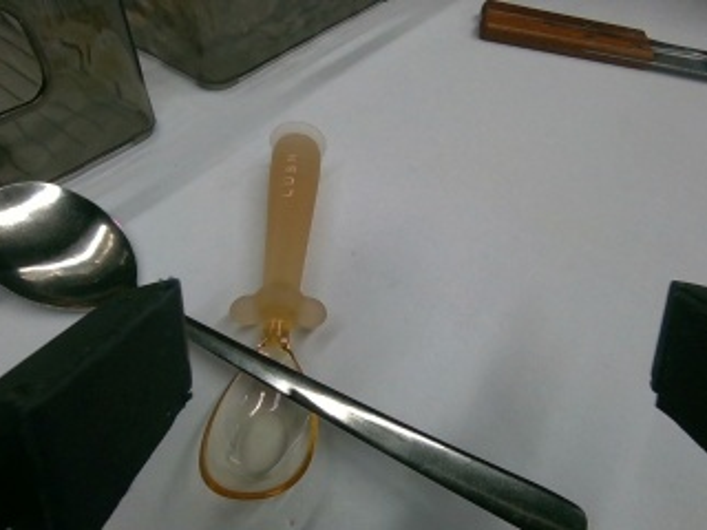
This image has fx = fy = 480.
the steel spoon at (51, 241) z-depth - 145 mm.
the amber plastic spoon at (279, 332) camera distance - 137 mm.
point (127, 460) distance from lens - 67 mm.
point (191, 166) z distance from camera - 186 mm.
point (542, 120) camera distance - 225 mm.
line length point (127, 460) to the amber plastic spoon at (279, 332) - 72 mm.
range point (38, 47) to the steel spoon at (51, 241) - 58 mm.
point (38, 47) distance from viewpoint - 146 mm.
